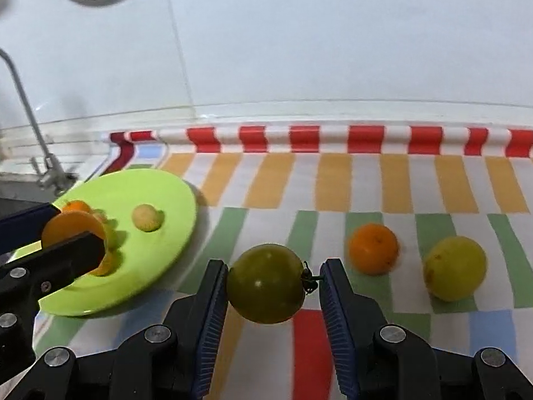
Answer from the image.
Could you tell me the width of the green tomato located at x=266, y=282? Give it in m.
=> Around 0.027 meters.
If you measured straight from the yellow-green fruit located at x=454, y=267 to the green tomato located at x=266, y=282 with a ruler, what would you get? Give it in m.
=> Around 0.169 meters.
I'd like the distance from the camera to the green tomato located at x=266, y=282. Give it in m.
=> Around 0.106 meters.
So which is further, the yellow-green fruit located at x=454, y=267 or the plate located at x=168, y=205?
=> The plate.
